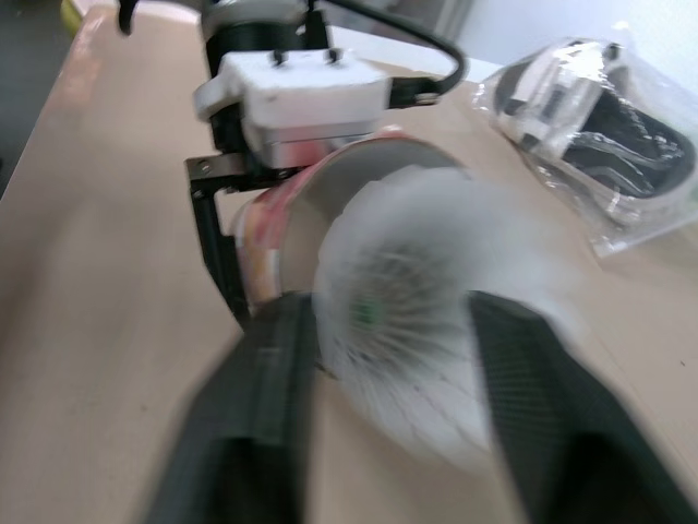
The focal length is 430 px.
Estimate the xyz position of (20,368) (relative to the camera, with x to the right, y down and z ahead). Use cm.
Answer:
(-14.0, 4.4, 17.9)

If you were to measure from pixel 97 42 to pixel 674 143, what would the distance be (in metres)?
0.562

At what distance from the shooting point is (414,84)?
17.9 centimetres

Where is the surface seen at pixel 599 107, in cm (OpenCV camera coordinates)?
(26.9, -17.0, 45.7)

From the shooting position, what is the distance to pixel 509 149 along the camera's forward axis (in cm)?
53.6

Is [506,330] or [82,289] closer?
[506,330]

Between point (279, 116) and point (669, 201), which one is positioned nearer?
point (279, 116)

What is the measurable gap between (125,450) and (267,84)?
0.493 feet

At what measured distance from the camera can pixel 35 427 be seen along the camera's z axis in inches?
6.52

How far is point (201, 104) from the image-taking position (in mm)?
159

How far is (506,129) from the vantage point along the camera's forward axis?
535 mm

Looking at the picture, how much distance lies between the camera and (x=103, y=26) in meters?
0.414

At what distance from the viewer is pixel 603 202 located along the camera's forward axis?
1.458 feet

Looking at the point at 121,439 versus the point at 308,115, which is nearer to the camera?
the point at 308,115

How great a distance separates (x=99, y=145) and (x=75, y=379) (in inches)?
7.12

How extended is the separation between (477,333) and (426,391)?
0.035 m

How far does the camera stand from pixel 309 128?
13.0 centimetres

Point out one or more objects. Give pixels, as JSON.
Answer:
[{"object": "shuttlecock", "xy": [419, 263]}]
